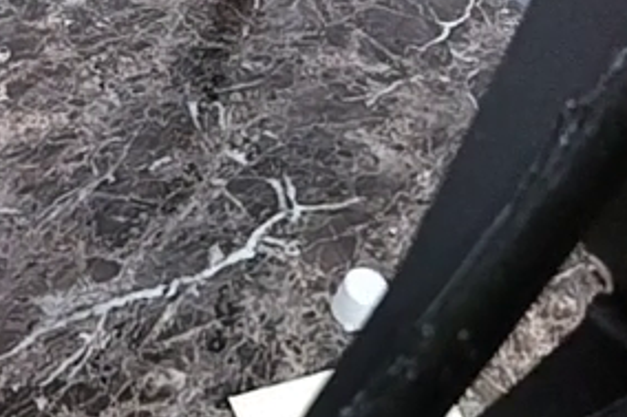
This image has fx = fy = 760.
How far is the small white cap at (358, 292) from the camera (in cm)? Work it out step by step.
Real size ~ 3.1 cm
Edges: (340, 324), (372, 271)
Size in the image = sqrt((372 - 340)**2 + (324 - 271)**2) = 62 px
Depth = focal length * real size / size in the image = 760 * 3.1 / 62 = 38.0 cm
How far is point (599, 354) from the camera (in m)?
0.10
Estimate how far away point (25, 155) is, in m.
0.37
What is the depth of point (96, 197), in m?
0.37
